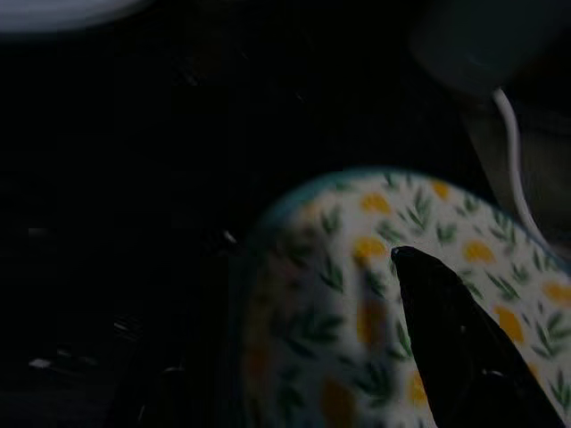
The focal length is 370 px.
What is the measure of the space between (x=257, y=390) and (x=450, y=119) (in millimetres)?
267

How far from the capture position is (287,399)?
0.132 meters

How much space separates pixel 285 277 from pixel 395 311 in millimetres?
55

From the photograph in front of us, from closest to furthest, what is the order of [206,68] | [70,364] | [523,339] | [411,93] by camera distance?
[70,364] < [523,339] < [206,68] < [411,93]

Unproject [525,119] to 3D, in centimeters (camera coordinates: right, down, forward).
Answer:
(24.2, -9.4, 37.1)

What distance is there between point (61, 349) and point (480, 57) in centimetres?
35.4

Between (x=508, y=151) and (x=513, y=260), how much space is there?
0.210m

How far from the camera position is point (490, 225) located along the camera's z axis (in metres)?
0.214

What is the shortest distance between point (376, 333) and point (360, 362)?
15 mm

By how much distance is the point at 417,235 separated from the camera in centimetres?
19.8

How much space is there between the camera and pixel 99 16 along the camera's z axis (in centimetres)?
22.0

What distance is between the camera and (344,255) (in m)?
0.171

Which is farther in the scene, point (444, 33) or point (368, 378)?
point (444, 33)

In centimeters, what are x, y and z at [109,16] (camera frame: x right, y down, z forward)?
(-11.6, -12.3, 22.7)

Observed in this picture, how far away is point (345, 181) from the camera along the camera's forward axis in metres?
0.189

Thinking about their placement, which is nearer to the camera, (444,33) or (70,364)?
(70,364)

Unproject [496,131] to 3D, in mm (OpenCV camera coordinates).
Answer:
(205, -79, 359)

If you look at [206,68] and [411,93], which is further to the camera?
[411,93]

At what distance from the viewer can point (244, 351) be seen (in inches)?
5.24

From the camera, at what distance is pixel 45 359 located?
127 millimetres

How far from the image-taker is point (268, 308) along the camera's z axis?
0.478 feet

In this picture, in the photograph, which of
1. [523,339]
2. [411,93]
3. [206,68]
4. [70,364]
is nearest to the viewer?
[70,364]

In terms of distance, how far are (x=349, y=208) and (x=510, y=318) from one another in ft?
0.343
